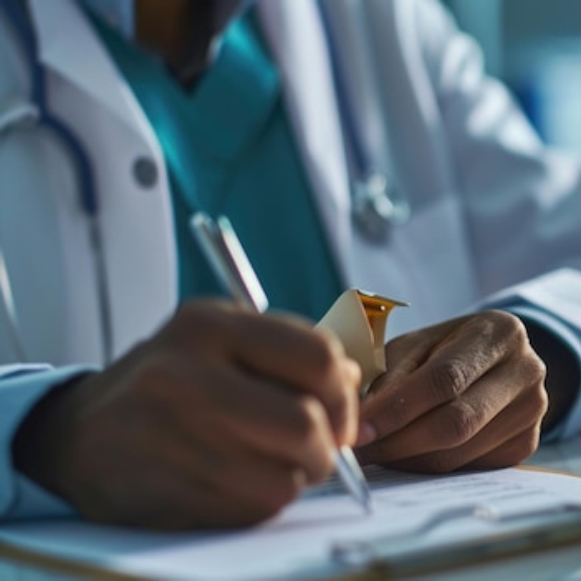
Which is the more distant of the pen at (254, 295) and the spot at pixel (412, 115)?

the spot at pixel (412, 115)

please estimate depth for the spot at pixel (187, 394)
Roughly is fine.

~752 mm

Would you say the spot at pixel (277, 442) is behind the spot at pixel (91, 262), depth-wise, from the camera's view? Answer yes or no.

no

